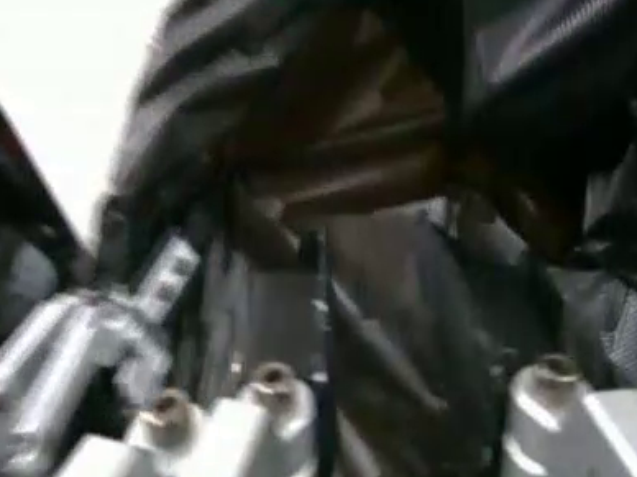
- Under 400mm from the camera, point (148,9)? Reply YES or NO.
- NO
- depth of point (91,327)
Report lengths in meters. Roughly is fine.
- Point (91,327) sits about 0.18m away.
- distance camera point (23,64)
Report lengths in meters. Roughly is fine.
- It's about 0.67m away.
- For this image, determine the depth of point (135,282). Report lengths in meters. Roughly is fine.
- The depth is 0.20m.
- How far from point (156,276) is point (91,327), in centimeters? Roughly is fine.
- Estimated: 3cm.
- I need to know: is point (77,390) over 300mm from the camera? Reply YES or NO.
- NO
